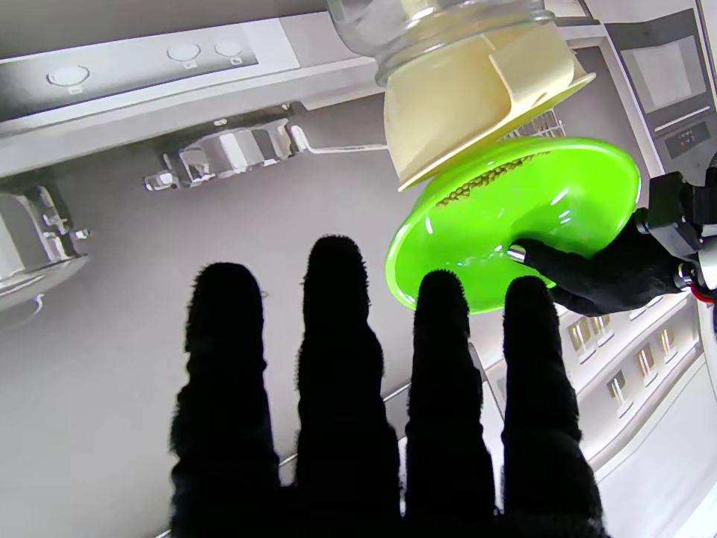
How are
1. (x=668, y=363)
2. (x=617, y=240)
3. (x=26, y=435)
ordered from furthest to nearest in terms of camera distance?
(x=668, y=363) → (x=26, y=435) → (x=617, y=240)

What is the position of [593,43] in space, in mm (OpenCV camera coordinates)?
(401, -386, 643)

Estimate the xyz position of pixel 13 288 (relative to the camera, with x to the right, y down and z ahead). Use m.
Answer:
(-0.283, 0.016, 0.378)

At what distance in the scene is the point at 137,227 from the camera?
0.416 meters

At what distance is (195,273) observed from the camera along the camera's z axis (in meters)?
0.427

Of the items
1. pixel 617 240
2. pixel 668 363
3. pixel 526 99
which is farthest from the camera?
pixel 668 363

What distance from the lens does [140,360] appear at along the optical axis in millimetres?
411

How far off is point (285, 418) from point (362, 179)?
27.4 cm

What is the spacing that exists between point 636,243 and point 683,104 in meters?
0.734

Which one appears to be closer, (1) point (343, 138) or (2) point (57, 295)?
(2) point (57, 295)

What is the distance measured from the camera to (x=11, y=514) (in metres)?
0.380

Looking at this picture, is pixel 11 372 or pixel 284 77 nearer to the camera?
pixel 11 372

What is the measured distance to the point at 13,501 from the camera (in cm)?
38.1

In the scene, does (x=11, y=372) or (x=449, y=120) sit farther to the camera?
(x=11, y=372)

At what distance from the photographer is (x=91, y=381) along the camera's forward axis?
15.77 inches

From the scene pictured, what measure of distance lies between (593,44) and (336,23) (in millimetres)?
664

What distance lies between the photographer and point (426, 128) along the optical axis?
0.183m

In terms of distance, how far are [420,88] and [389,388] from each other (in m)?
0.364

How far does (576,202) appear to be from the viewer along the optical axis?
270 mm

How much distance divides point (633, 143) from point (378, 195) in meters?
0.519

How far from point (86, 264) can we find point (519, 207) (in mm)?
381

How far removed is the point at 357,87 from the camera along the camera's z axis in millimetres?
486

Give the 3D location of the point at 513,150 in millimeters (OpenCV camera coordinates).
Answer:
(83, -63, 208)
